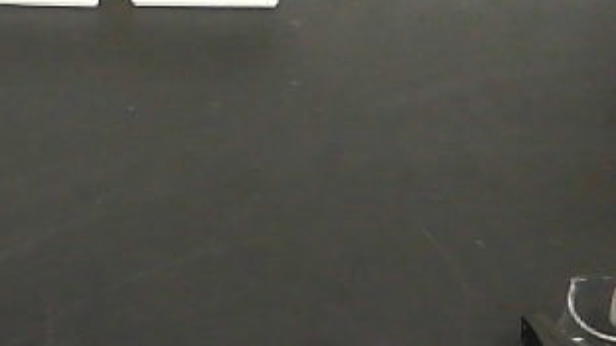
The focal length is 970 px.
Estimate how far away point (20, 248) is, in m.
0.682
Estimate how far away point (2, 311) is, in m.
0.645
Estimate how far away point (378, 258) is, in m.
0.675
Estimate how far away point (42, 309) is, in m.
0.646
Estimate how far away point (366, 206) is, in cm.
70.9
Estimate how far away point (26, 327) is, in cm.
63.8
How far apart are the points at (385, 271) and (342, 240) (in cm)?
3.9
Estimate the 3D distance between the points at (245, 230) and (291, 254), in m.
0.041
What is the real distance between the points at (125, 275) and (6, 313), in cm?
8.2
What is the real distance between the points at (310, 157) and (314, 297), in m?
0.132
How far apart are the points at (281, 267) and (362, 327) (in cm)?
7.5
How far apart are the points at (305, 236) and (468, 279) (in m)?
0.117
